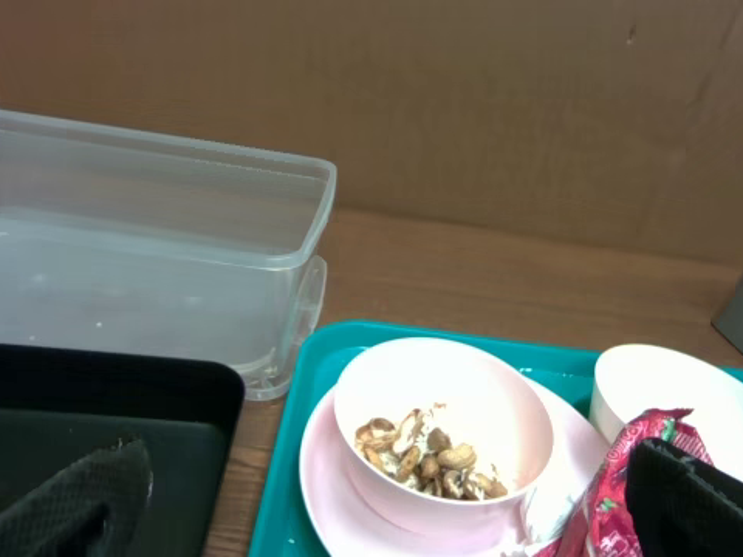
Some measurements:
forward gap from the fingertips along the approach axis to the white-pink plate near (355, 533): 9.2 centimetres
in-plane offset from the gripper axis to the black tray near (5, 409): 21.8 centimetres left; 11.8 centimetres down
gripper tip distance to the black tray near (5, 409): 29.0 centimetres
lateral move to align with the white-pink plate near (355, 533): 1.6 centimetres left
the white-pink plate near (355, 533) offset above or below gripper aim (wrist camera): 14.3 centimetres down
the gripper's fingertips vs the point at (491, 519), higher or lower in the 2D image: higher
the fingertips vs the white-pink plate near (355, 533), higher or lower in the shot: higher
